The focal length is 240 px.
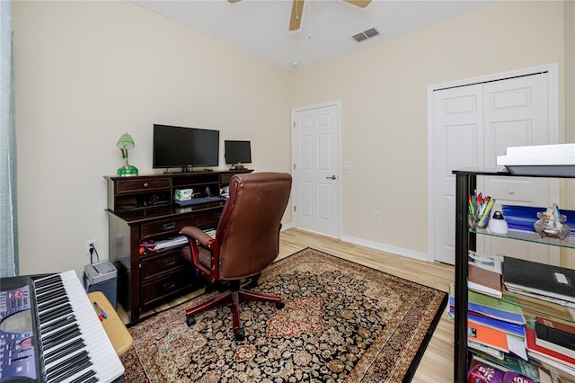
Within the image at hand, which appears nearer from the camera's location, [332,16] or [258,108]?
[332,16]

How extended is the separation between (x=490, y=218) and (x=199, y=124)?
2.98m

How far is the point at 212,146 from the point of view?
9.66 feet

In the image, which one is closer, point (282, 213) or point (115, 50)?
point (282, 213)

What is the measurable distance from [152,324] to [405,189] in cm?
303

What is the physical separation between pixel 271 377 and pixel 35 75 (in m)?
2.82

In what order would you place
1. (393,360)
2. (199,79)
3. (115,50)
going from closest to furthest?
(393,360)
(115,50)
(199,79)

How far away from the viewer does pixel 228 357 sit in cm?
150

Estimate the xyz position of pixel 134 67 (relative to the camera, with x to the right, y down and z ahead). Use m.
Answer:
(-1.56, -1.26, 2.45)

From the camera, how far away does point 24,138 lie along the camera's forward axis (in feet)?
6.20

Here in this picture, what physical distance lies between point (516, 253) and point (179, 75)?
4085 mm

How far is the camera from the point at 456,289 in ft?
4.05

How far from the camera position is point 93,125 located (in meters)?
2.21

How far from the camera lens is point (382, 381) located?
52.6 inches

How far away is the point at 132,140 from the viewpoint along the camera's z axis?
2279mm

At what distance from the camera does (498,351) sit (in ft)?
3.84

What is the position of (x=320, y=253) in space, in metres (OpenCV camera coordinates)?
(0.43, 0.82, 3.16)

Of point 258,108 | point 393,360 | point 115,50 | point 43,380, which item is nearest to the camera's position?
point 43,380

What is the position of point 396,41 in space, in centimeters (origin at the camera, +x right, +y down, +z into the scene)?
(140, -191, 307)

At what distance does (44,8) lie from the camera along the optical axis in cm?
195

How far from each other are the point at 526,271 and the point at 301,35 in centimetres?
317

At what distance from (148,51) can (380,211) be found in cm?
337

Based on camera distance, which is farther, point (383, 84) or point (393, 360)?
point (383, 84)
